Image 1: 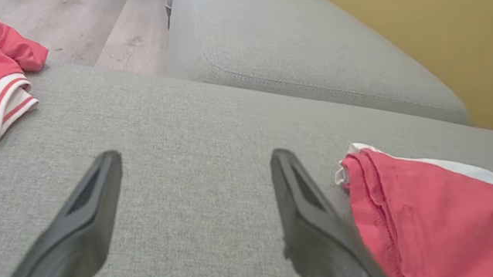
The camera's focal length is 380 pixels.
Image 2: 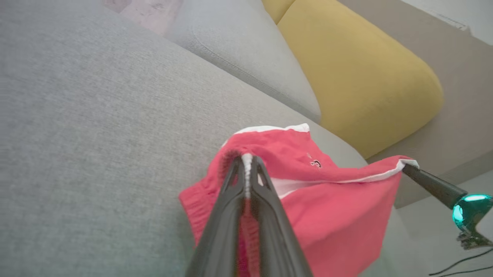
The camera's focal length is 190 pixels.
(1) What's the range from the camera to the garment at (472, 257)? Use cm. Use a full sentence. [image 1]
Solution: The garment at (472, 257) has a depth from the camera of 25.3 centimetres.
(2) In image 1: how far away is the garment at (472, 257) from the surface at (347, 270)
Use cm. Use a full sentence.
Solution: The straight-line distance between the surface at (347, 270) and the garment at (472, 257) is 22.4 centimetres.
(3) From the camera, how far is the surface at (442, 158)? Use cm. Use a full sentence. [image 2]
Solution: The estimated depth of the surface at (442, 158) from the camera is 66.2 centimetres.
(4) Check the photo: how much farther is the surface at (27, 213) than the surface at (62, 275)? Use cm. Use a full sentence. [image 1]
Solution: How much farther the surface at (27, 213) is than the surface at (62, 275) from the camera: 15.5 centimetres.
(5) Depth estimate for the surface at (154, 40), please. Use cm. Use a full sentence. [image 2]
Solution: Along the camera's viewing axis, the surface at (154, 40) is 26.9 centimetres out.
